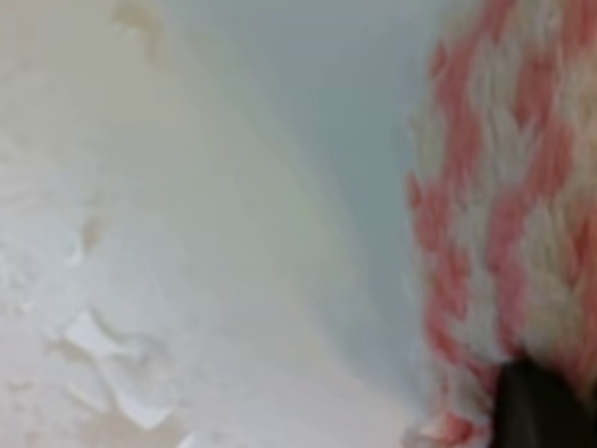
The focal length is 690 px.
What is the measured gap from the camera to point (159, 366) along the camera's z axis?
0.16 metres

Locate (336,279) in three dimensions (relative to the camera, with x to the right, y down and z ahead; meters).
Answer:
(0.008, 0.012, 0.145)

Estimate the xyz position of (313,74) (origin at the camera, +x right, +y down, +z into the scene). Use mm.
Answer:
(3, -29, 136)

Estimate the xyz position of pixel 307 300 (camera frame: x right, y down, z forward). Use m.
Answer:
(0.002, 0.017, 0.148)

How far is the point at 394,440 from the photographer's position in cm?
15.0

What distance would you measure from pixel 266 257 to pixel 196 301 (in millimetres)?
20

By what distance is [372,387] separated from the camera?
0.486 feet

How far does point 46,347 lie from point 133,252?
0.04 metres

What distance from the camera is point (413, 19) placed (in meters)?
0.13

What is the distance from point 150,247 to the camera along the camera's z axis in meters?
0.15

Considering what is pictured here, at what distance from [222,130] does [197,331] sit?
46 millimetres

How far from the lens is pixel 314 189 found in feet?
0.47

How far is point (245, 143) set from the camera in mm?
143

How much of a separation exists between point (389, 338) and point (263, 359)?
0.03m

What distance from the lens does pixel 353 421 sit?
5.96 inches

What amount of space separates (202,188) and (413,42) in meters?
0.05

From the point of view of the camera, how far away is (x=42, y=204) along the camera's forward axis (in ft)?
0.52

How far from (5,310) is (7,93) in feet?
0.17
